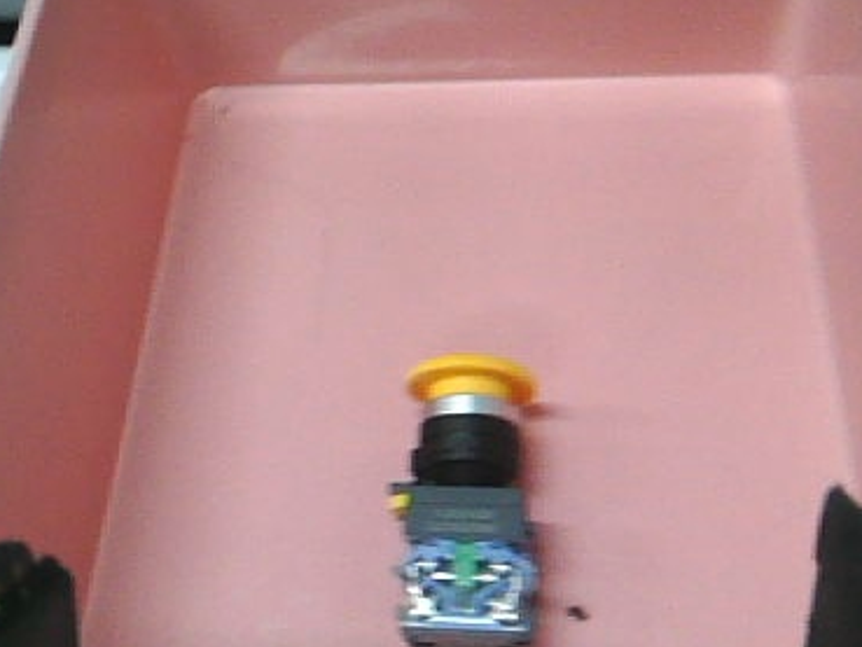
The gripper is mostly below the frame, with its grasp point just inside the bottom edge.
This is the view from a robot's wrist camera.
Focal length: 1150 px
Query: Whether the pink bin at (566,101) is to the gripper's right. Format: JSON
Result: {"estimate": true}
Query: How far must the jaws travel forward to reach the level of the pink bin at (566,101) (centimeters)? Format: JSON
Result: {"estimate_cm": 31.0}
